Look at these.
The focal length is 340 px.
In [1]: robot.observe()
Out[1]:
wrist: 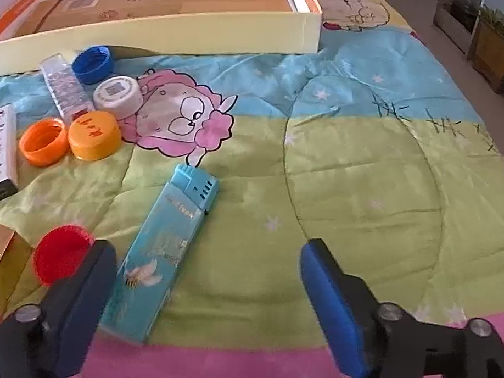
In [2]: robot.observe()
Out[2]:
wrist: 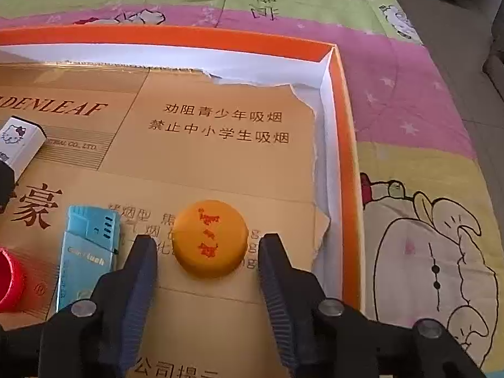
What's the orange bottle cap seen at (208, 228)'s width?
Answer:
~2.9 cm.
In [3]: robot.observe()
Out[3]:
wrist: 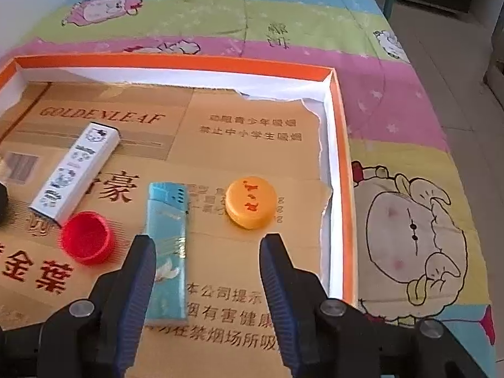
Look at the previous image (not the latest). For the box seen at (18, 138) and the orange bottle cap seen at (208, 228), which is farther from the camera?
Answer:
The box.
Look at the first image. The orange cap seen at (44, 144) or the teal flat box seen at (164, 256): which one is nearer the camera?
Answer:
The teal flat box.
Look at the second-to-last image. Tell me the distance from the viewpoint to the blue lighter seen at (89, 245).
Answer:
~12.2 cm.
